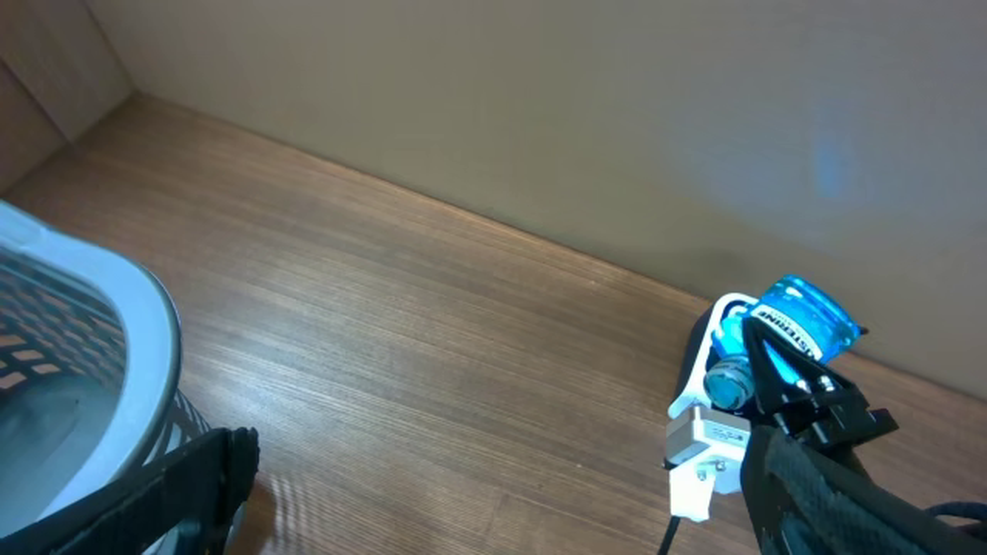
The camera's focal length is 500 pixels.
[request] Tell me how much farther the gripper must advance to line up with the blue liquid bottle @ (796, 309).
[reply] 27.5 cm.
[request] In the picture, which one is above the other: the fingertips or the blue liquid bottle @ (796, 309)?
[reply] The blue liquid bottle @ (796, 309).
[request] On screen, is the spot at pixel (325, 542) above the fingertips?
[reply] No.
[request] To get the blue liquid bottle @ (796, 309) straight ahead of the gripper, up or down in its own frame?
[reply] Down.
